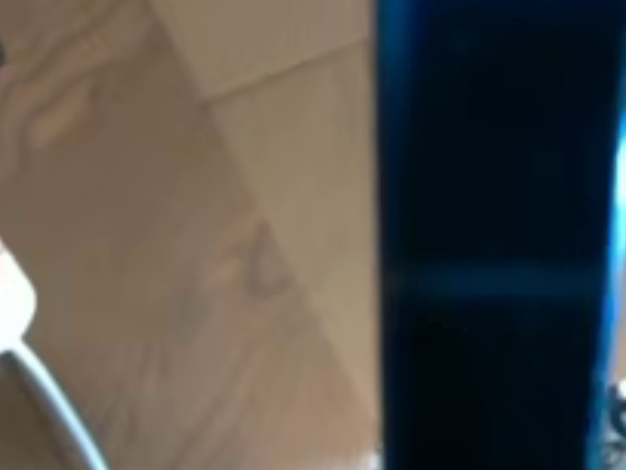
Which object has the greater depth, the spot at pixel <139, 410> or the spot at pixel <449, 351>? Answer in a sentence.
The spot at pixel <139, 410> sits farther back.

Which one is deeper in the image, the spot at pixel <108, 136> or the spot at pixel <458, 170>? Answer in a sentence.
My answer is the spot at pixel <108, 136>.

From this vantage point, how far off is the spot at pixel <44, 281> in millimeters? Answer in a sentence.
It's roughly 657 mm from the lens.

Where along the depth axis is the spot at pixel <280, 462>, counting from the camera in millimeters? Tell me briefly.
Depth: 850 mm.

